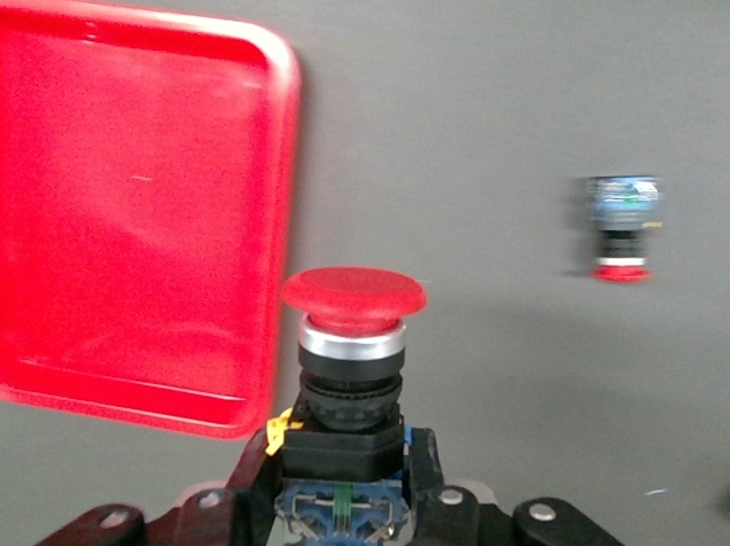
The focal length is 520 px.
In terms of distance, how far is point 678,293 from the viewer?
1.327 ft

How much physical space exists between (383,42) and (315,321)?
309 mm

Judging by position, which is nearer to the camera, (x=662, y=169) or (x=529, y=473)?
(x=662, y=169)

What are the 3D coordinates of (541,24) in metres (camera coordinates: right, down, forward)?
(0.127, -0.178, 0.371)

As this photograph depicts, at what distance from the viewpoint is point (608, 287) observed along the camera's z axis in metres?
0.409

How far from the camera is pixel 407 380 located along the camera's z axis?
44.6 cm

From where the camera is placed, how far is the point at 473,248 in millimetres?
413

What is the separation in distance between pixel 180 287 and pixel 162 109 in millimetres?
145

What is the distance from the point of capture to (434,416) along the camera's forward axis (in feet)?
1.481

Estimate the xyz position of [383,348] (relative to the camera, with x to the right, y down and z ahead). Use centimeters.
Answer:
(0.5, 1.9, 13.2)

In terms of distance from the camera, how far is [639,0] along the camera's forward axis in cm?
36.0

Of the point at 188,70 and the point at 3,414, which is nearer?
the point at 188,70

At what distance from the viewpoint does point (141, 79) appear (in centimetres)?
41.0

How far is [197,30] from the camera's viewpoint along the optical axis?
0.377 metres

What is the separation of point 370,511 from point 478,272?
30.1 cm

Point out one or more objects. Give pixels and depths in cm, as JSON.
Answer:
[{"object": "red-capped button", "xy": [351, 299], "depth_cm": 13.3}]

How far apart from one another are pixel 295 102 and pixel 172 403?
28.1cm

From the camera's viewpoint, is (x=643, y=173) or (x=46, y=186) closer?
(x=643, y=173)
